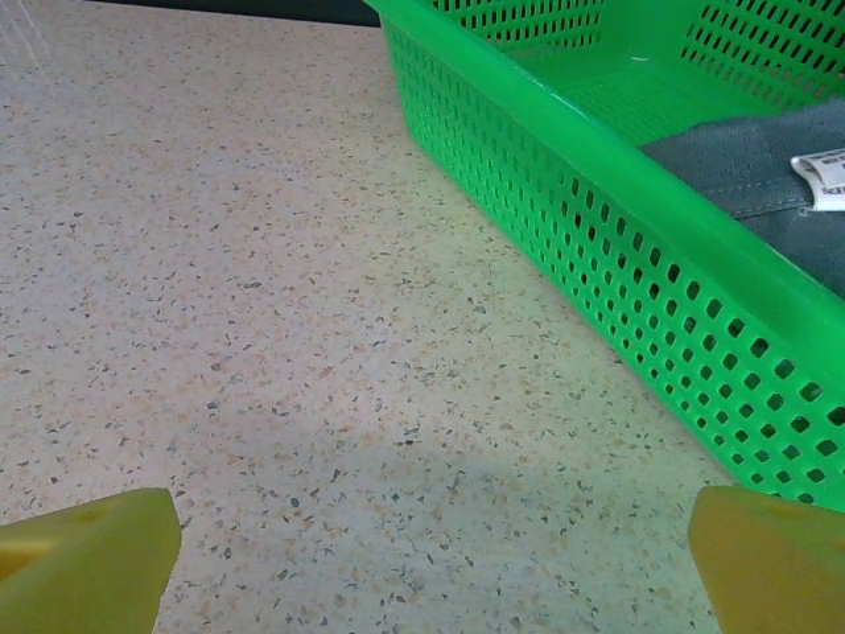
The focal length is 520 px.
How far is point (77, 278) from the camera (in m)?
0.229
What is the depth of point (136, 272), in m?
0.232
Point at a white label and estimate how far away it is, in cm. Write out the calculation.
Location: (821, 177)
Edge pixels: (817, 153), (817, 210)
Apparent size = 210 - 153 = 57 px
Real size ≈ 1.4 cm
Depth = focal length * real size / apparent size = 520 * 1.4 / 57 = 12.8 cm
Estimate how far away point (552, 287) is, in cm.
23.2
